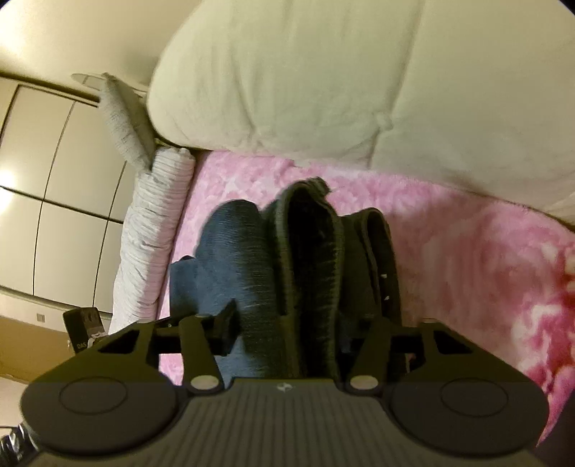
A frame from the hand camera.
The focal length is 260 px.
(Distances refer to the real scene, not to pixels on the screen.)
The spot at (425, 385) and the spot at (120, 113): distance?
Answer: 0.974 m
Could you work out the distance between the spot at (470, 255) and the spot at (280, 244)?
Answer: 0.183 m
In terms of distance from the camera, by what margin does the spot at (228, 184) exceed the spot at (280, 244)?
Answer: 0.469 m
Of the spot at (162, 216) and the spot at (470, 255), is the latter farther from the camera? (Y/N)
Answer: N
